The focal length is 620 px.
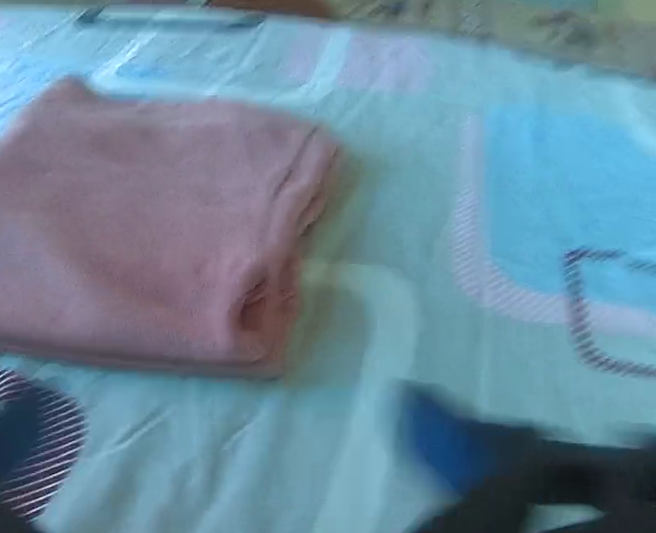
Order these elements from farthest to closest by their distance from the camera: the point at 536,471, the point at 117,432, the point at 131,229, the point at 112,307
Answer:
the point at 131,229
the point at 112,307
the point at 117,432
the point at 536,471

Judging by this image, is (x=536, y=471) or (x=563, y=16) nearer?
(x=536, y=471)

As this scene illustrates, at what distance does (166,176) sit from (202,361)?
0.159 m

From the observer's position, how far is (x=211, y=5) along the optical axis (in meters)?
1.478

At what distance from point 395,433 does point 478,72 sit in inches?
17.93

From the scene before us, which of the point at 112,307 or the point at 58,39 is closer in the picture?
the point at 112,307

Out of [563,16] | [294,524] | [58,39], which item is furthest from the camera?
[563,16]

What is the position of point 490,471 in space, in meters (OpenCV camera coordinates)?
(0.023, 0.028, 0.081)

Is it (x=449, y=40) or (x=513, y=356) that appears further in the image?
(x=449, y=40)

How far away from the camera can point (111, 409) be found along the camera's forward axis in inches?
11.41

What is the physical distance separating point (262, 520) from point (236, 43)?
1.819 ft

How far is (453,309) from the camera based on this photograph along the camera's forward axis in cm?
35.8

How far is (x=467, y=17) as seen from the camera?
1742 mm

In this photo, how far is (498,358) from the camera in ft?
1.082

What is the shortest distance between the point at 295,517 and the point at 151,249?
0.179 m

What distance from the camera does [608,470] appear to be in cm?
7.8

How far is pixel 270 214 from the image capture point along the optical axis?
37.8 cm

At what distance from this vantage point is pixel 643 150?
1.707 feet

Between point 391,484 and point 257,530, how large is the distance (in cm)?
6.4

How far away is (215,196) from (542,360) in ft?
0.741

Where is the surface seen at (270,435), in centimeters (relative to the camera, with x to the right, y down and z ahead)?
(-2.6, 8.0, 28.6)

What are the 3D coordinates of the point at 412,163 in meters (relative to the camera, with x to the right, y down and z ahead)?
(0.067, -0.079, 0.479)

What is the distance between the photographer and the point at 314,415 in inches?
11.66
